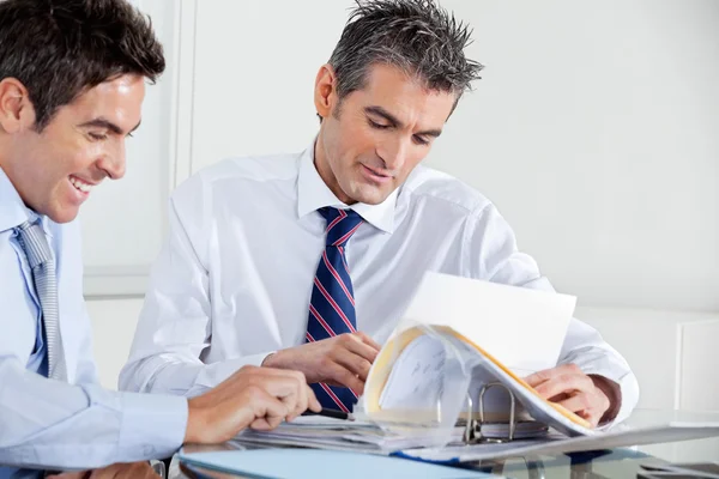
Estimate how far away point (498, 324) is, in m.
1.524
